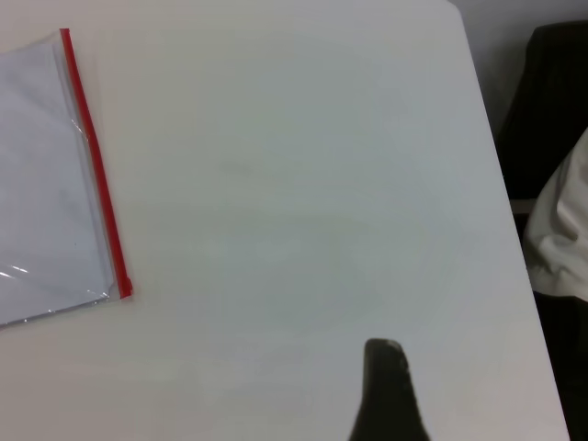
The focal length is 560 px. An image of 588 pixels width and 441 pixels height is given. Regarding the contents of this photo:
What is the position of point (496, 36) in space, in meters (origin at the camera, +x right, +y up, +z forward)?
(0.316, 0.288, 0.859)

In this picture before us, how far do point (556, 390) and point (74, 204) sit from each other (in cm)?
45.9

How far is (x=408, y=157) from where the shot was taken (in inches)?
23.44

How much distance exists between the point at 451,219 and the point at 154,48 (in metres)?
0.381

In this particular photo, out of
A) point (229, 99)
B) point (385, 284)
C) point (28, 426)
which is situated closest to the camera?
point (28, 426)

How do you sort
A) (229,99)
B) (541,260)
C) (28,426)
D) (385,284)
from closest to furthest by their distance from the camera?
(28,426), (385,284), (229,99), (541,260)

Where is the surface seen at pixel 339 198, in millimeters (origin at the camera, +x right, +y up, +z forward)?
(51, 26, 559)

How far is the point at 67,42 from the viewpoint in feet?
2.005

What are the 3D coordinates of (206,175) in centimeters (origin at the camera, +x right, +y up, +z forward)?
(-8.3, 4.9, 55.8)

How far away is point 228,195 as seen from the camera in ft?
1.801

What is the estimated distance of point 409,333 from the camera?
49.1cm

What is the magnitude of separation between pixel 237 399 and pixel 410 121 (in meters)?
0.354

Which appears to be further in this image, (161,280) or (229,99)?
(229,99)

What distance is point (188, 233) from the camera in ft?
1.713

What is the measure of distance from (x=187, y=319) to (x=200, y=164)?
0.166m

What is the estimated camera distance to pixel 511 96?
3.137 feet

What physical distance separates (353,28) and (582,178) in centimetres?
34.2

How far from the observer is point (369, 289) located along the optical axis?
1.671ft

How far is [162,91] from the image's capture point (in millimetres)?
611

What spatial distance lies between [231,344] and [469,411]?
0.665 ft

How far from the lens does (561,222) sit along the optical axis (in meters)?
0.728

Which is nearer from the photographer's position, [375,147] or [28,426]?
[28,426]

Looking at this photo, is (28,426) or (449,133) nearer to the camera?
(28,426)
